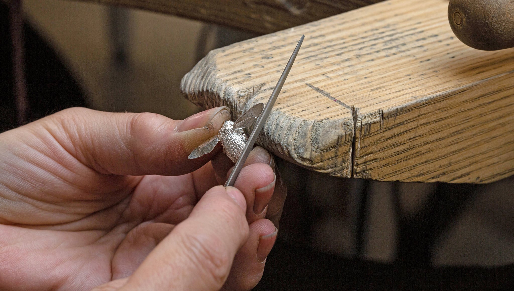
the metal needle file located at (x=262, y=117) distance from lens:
248 millimeters.
